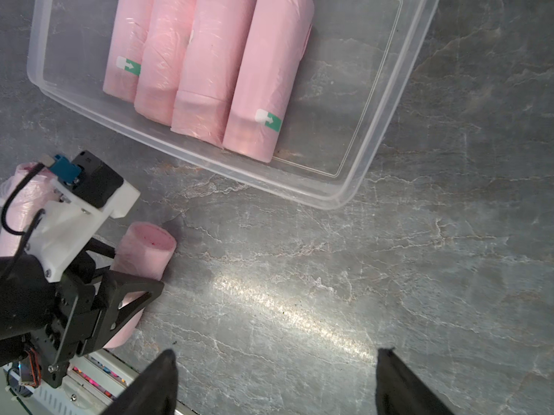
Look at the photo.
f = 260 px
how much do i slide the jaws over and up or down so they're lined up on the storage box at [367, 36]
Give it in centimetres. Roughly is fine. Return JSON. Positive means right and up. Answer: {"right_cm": 8, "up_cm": 12}
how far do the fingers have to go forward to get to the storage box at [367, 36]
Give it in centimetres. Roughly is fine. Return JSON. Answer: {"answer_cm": 20}
